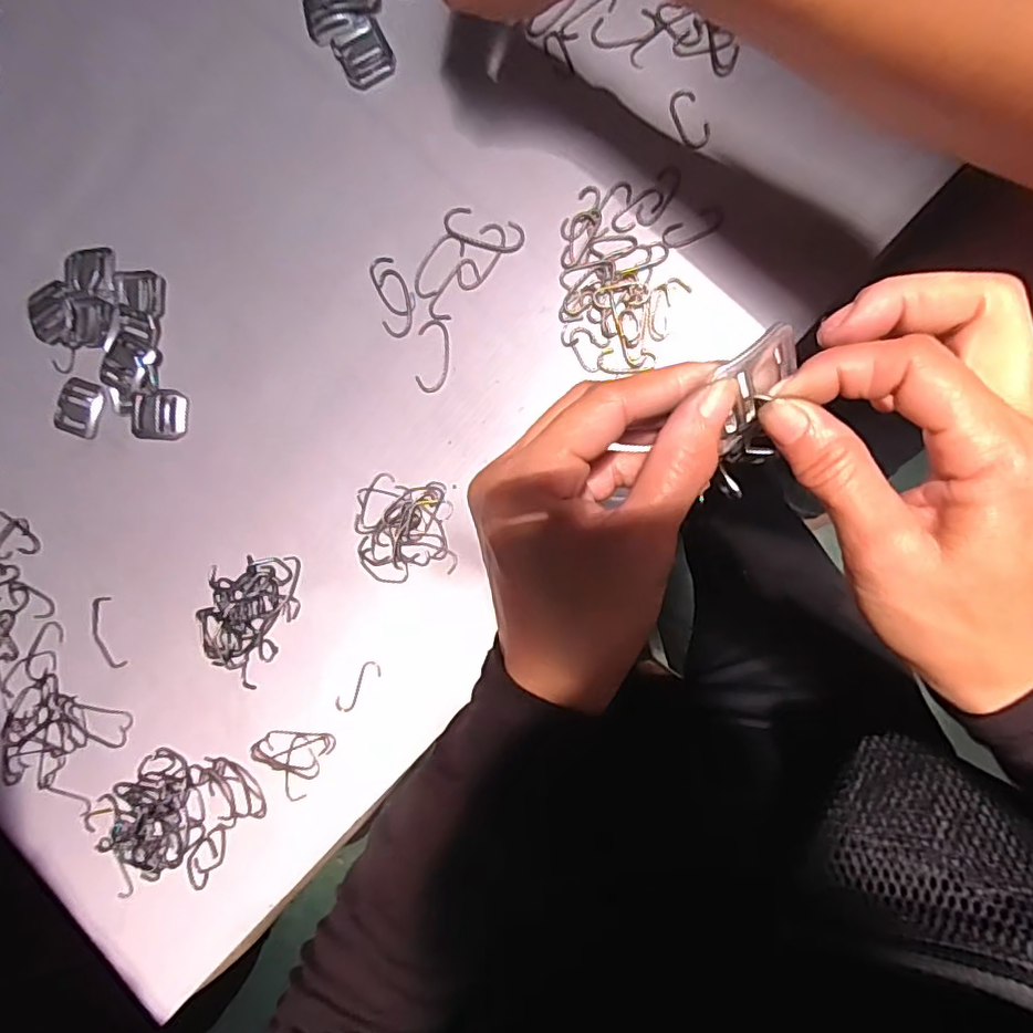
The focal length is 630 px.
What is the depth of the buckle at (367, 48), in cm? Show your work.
Endpoints: (353, 16), (388, 79)
Real size ≈ 4.2 cm
Apparent size = sqrt((388 - 353)^2 + (79 - 16)^2) = 72 px
Depth = focal length * real size / apparent size = 630 * 4.2 / 72 = 36.8 cm
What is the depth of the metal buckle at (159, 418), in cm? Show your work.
Endpoints: (129, 414), (188, 414)
Real size ≈ 3.7 cm
Apparent size = 188 - 129 = 59 px
Depth = focal length * real size / apparent size = 630 * 3.7 / 59 = 39.5 cm
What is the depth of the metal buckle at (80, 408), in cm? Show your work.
Endpoints: (88, 381), (71, 435)
Real size ≈ 3.6 cm
Apparent size = sqrt((88 - 71)^2 + (435 - 381)^2) = 57 px
Depth = focal length * real size / apparent size = 630 * 3.6 / 57 = 39.8 cm
